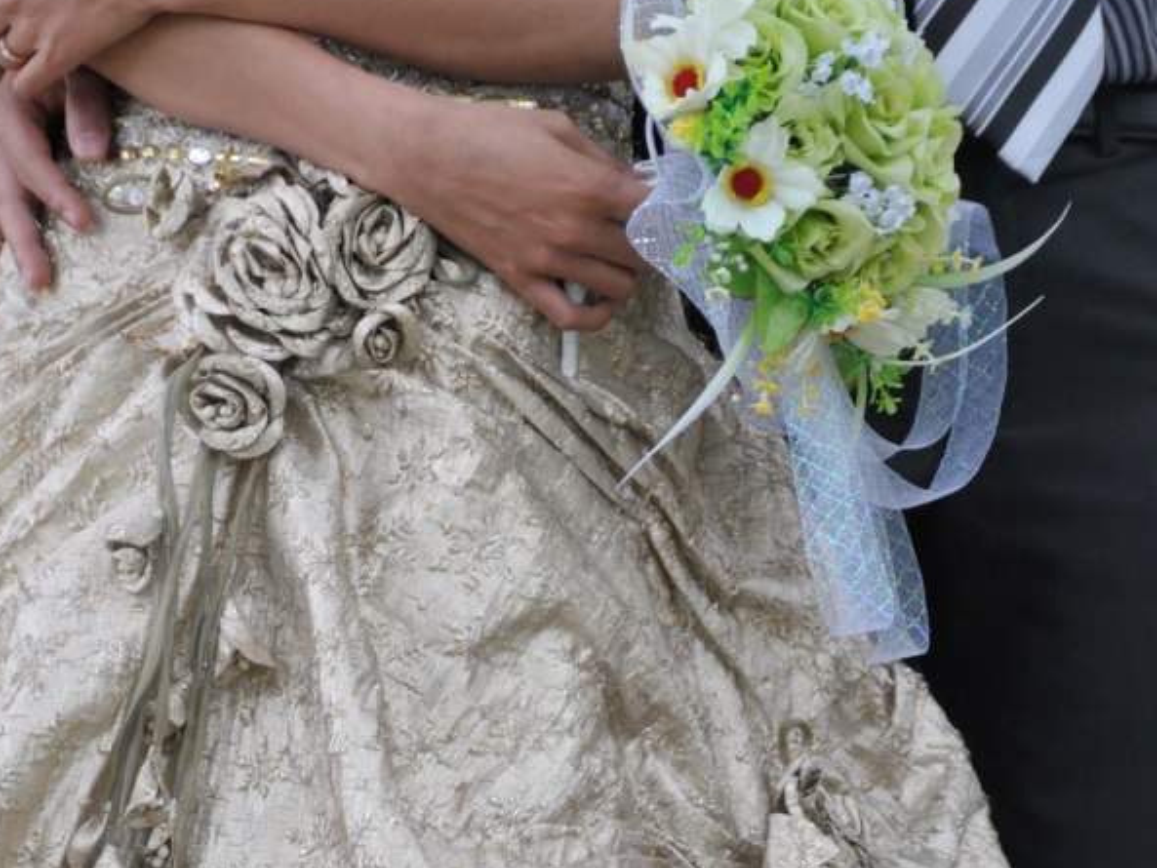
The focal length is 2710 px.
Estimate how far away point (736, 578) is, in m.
1.49
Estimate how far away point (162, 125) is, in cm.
150.4
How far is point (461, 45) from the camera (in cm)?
147.2
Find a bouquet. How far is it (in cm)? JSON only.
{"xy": [816, 223], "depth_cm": 131.9}
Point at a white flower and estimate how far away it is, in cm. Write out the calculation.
Position in the image: (759, 186)
Edges: (722, 233), (787, 133)
Size in the image = sqrt((787 - 722)**2 + (233 - 133)**2) = 119 px
True size ~ 5.7 cm
Depth = focal length * true size / size in the image = 2710 * 5.7 / 119 = 129.8 cm
